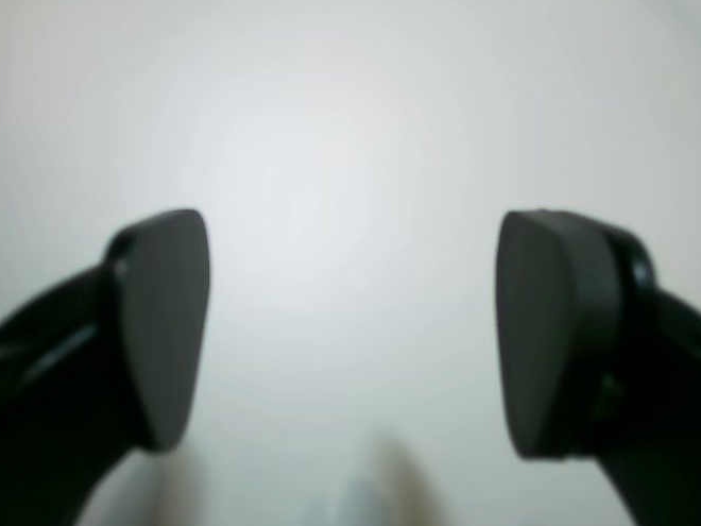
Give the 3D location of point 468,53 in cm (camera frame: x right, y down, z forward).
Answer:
(4.9, -8.6, 24.0)

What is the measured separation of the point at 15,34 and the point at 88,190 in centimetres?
6.8

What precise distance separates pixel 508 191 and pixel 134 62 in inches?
5.78

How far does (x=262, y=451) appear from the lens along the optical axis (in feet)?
0.57

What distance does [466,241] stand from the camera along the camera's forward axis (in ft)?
0.69

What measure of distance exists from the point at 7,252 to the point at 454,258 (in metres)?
0.15

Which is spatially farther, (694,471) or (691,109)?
(691,109)

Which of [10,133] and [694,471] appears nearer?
[694,471]

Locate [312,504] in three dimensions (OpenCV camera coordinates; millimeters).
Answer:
(-11, 73, 172)

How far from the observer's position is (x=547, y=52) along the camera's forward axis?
24.6 centimetres

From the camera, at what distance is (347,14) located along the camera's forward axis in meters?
0.24

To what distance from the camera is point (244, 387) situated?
0.18 metres

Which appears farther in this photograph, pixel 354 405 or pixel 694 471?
pixel 354 405

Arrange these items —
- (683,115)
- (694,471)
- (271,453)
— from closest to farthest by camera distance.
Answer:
(694,471) < (271,453) < (683,115)

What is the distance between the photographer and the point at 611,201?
226 millimetres

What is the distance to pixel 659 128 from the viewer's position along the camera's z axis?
241 millimetres

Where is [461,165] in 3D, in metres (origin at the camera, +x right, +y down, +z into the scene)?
(0.043, -0.037, 0.222)

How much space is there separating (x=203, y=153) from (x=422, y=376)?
109 millimetres

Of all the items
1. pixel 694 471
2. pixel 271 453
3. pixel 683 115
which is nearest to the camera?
pixel 694 471

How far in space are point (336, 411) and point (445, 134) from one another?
4.49 inches

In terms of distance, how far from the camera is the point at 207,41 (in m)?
0.22

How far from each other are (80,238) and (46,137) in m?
0.04

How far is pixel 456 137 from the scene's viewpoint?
22.6 centimetres
